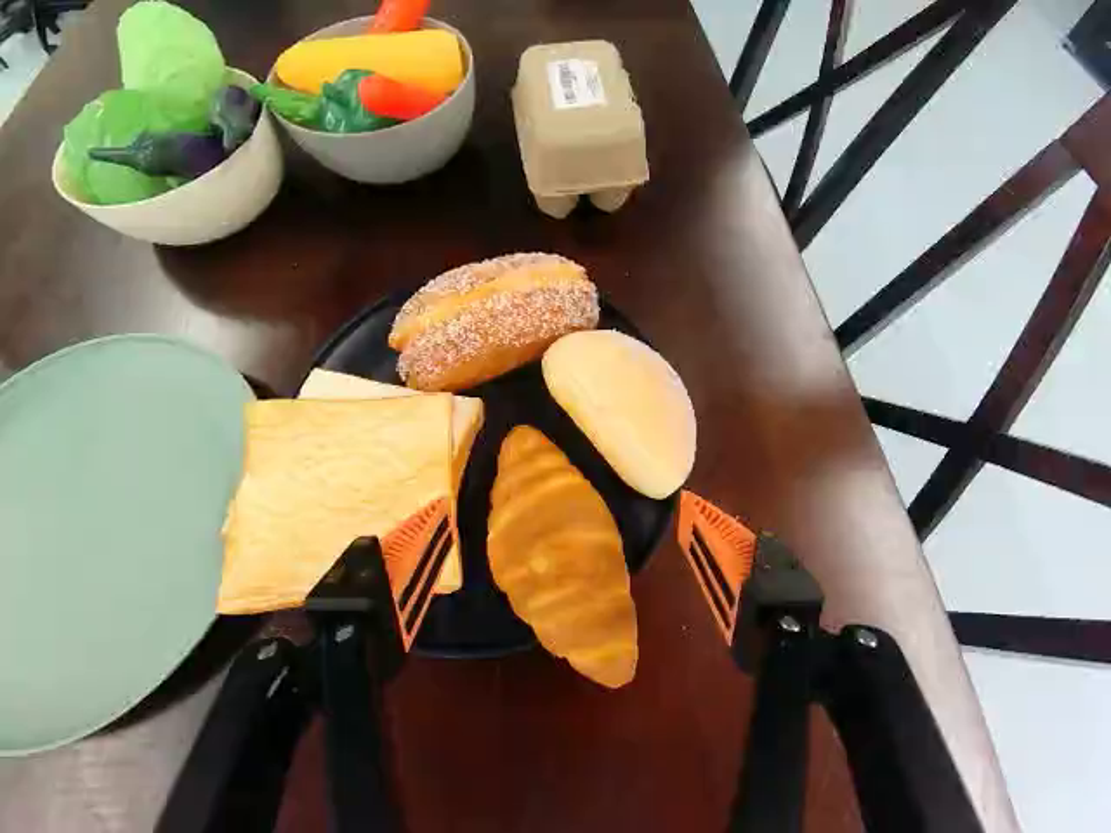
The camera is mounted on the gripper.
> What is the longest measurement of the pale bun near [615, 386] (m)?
About 0.105 m, I think.
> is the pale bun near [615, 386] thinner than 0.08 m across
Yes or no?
Yes.
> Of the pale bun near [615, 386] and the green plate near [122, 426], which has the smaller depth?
Closer: the pale bun
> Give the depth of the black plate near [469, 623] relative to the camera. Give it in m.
Close to 0.227 m.
